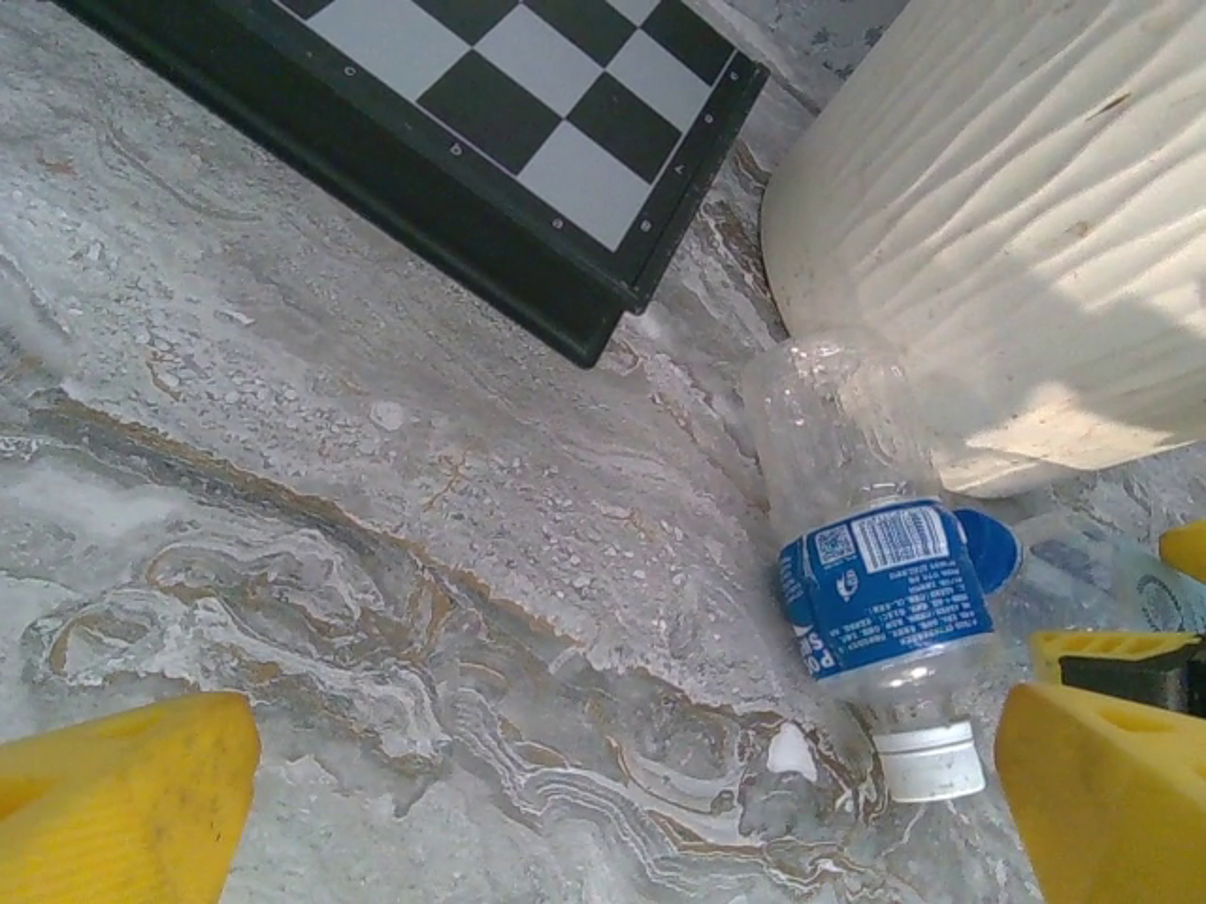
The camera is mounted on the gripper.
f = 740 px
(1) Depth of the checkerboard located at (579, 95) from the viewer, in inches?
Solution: Roughly 10.9 inches.
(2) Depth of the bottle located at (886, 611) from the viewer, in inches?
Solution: Roughly 9.2 inches.
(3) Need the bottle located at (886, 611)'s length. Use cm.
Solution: It measures roughly 15.8 centimetres.
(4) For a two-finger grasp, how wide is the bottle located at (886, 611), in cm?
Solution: Just about 6.4 centimetres.
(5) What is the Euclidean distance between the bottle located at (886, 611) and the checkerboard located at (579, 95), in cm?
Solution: 21.4 centimetres or so.
